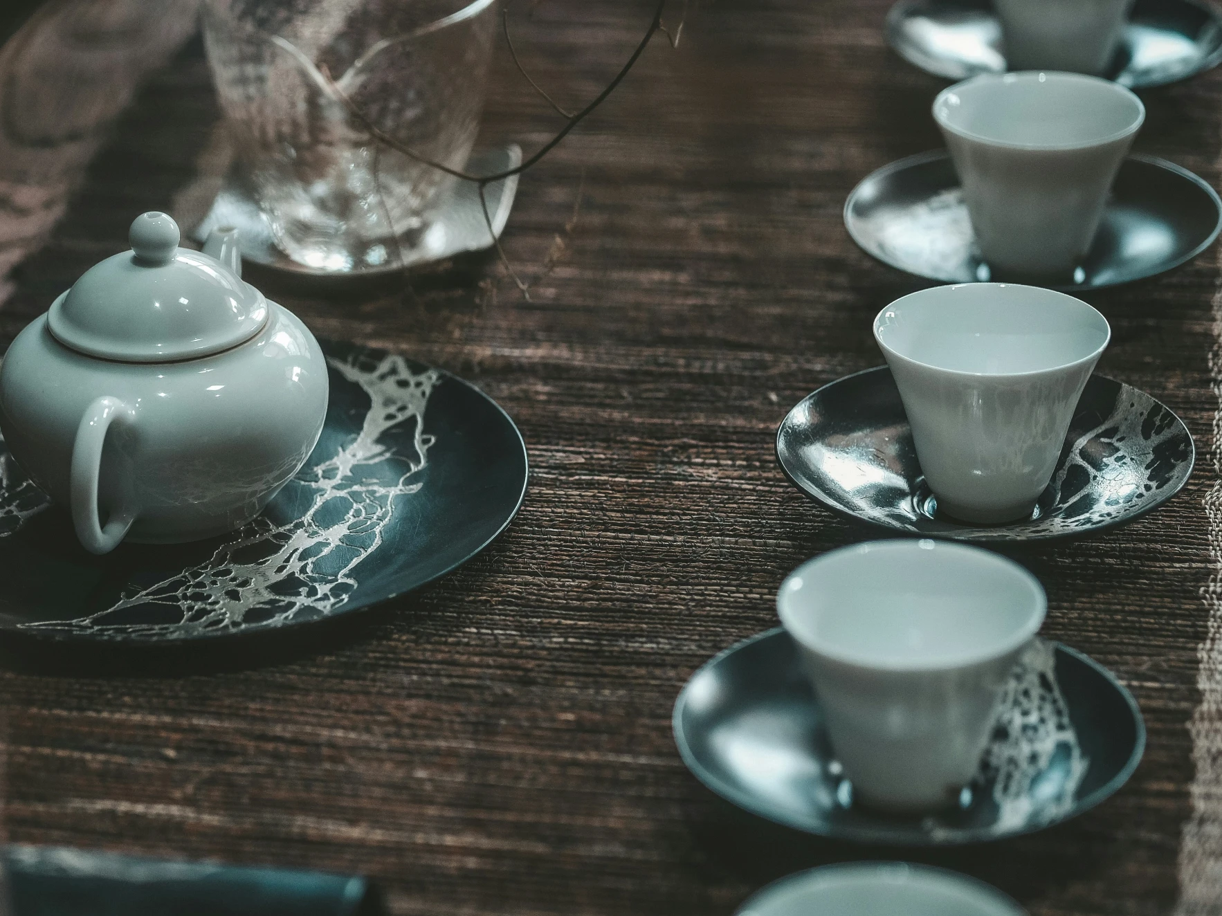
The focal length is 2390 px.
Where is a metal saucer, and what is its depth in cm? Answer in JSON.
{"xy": [240, 582], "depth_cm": 63.0}
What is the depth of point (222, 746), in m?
0.581
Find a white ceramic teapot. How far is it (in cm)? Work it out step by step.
Position in the image: (164, 394)
Opposite edges: (21, 465), (300, 322)
Size in the image = sqrt((300 - 21)^2 + (465 - 322)^2) = 314 px
Actual size ≈ 8.3 cm
Distance from the camera = focal length * actual size / size in the image = 2390 * 8.3 / 314 = 63.2 cm
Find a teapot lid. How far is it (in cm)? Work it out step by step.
Position in the image: (157, 301)
Opposite edges: (48, 309), (265, 298)
Size in the image = sqrt((265 - 48)^2 + (309 - 298)^2) = 217 px
Actual size ≈ 5.7 cm
Distance from the camera = focal length * actual size / size in the image = 2390 * 5.7 / 217 = 62.8 cm
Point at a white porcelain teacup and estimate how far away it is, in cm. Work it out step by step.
Position in the image: (910, 658)
Opposite edges: (904, 811), (917, 542)
Size in the image = sqrt((917 - 904)^2 + (811 - 542)^2) = 269 px
Actual size ≈ 5.9 cm
Distance from the camera = focal length * actual size / size in the image = 2390 * 5.9 / 269 = 52.4 cm
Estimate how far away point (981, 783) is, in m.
0.531
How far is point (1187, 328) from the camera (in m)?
0.751
